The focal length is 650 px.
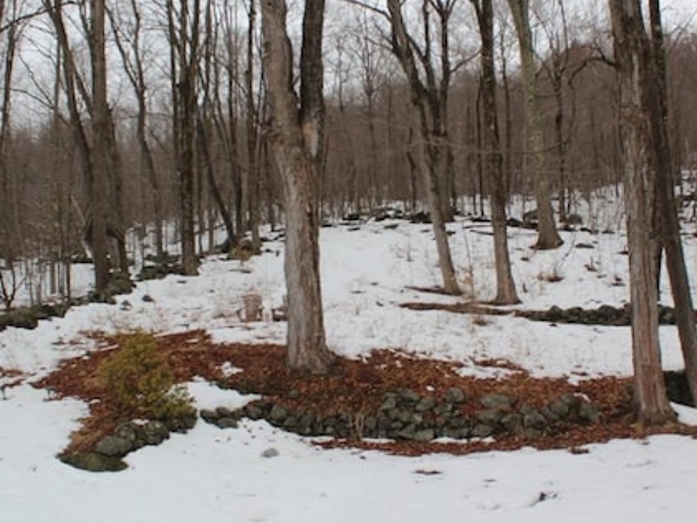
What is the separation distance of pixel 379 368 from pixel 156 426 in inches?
114

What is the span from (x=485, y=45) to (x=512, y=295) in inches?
181

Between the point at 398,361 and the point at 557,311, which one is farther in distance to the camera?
the point at 557,311

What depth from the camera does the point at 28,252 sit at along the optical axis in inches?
754

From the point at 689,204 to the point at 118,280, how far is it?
78.3 ft

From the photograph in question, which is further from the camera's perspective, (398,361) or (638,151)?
(398,361)

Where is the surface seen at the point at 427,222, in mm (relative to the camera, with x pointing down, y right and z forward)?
(-1460, 2985, 24013)

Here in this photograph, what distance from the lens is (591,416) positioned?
7124 mm

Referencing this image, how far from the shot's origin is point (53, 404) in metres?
7.04

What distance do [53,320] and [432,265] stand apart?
9111 mm

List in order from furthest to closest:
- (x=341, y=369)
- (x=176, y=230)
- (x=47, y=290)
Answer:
(x=176, y=230)
(x=47, y=290)
(x=341, y=369)

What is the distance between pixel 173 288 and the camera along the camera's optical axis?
14.7 meters

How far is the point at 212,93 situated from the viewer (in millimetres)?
25038

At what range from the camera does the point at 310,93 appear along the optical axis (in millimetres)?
7747

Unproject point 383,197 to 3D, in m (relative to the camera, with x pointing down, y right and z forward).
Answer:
(-4.29, 2.36, 43.20)

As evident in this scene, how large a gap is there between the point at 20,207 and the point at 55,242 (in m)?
5.37

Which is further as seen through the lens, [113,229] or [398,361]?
[113,229]

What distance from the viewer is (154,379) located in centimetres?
659

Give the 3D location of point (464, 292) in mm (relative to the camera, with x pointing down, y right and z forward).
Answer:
(631, 2401, 13262)

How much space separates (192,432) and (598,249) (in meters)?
12.8

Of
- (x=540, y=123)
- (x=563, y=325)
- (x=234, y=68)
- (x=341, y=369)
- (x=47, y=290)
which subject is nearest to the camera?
(x=341, y=369)

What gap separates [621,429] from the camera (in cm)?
664

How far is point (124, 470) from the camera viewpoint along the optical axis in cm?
562
